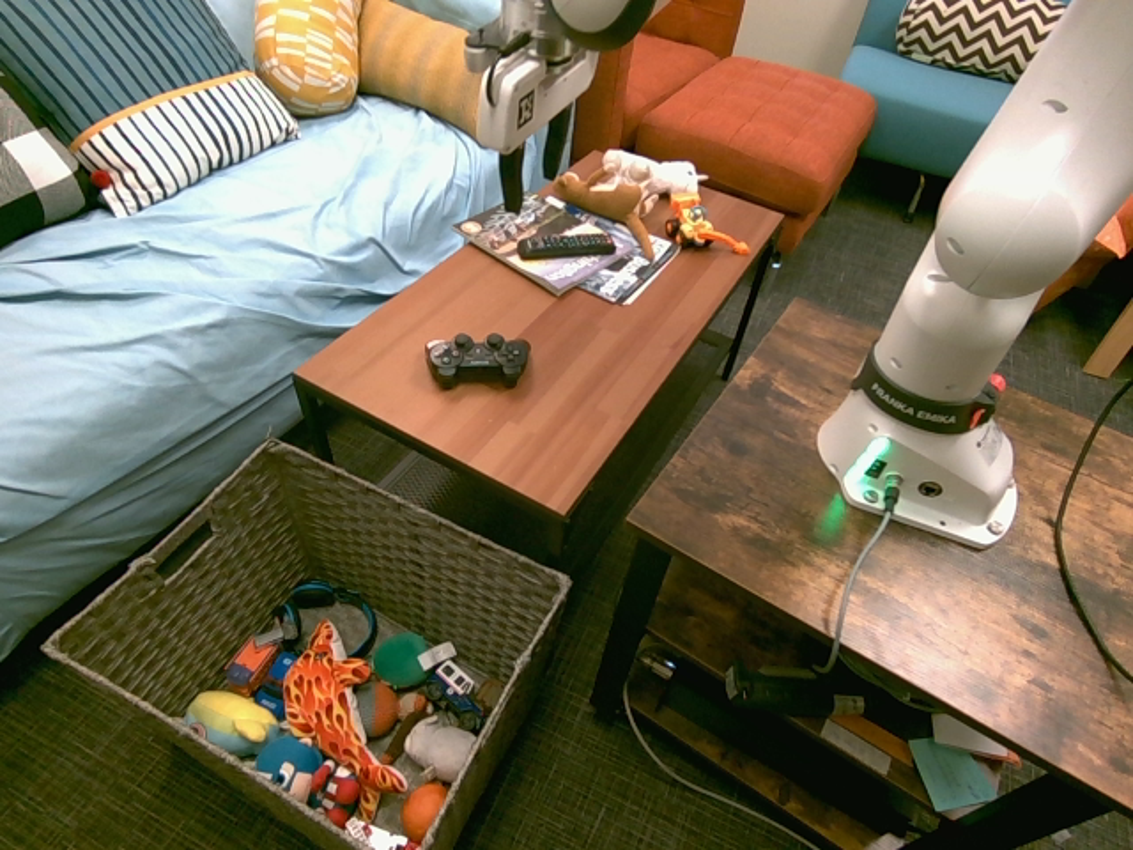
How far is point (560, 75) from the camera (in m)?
0.725
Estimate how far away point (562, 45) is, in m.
0.663
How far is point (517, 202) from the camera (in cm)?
78.7
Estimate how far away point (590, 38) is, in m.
0.551
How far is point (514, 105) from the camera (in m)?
0.664
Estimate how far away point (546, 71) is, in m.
0.693
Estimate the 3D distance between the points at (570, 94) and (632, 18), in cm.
23.9
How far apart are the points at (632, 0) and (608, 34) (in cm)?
3.1
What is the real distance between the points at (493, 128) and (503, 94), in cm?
3.4
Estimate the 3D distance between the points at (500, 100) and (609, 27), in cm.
15.0
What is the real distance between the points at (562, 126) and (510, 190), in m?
0.101
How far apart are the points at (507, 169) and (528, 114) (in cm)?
7.1
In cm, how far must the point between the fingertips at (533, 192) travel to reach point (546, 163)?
4.4
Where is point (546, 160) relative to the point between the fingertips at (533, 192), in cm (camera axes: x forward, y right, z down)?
1.0, 1.4, -4.2
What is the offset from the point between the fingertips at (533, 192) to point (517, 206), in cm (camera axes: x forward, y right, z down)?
-3.7, -1.6, 2.8
